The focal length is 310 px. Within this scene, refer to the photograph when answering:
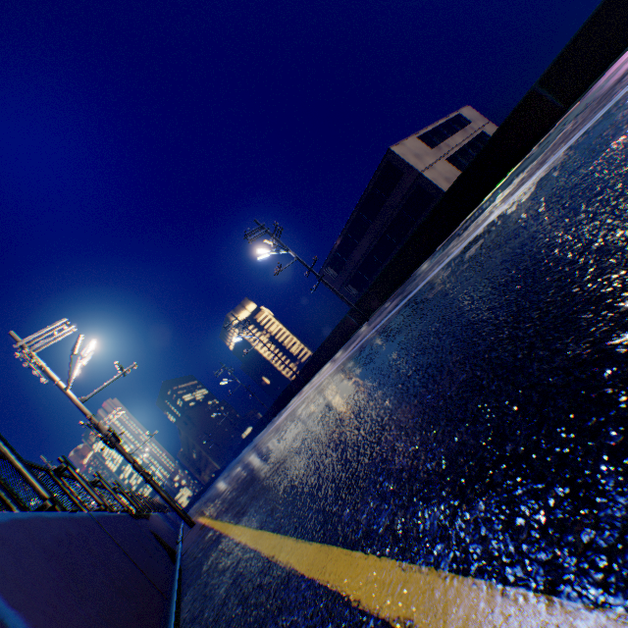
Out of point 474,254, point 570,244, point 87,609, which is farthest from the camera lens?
point 474,254

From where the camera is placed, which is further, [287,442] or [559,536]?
[287,442]

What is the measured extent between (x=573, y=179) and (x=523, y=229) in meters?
0.52

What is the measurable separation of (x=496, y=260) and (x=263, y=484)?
402 cm

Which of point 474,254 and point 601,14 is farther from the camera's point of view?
point 601,14

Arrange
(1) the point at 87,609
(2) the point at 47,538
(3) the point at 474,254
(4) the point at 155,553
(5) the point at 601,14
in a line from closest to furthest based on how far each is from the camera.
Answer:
1. (1) the point at 87,609
2. (2) the point at 47,538
3. (3) the point at 474,254
4. (4) the point at 155,553
5. (5) the point at 601,14

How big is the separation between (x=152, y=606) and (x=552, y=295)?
389 centimetres

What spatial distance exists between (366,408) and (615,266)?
1.93 m

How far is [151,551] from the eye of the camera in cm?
478

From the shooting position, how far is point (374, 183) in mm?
25672

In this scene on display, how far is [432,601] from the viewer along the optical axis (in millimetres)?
729

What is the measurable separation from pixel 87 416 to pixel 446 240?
569 inches

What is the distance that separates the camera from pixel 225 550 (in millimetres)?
3145

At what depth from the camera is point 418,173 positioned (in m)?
23.0

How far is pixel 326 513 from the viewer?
167 centimetres

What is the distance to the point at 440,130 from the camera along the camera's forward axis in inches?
1227

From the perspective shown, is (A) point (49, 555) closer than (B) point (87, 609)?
No

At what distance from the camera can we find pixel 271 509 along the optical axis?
2.81 metres

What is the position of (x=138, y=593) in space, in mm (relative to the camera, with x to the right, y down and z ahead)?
(-1537, 2450, 2756)

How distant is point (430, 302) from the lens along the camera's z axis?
4105mm

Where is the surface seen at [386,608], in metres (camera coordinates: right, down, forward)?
(0.19, 0.78, 0.83)

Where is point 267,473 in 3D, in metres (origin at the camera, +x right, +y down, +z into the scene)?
(-0.73, 2.50, 4.91)

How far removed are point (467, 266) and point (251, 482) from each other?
520 centimetres
